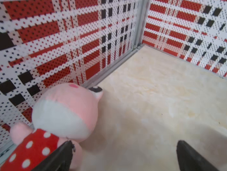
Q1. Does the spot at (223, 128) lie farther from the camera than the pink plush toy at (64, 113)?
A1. yes

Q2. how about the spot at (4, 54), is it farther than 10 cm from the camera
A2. yes

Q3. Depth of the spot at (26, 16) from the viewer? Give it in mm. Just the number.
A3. 183

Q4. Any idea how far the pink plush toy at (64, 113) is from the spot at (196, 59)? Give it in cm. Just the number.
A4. 53.0

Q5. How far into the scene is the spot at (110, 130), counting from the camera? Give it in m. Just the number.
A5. 0.228

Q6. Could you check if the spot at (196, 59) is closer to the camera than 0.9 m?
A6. yes

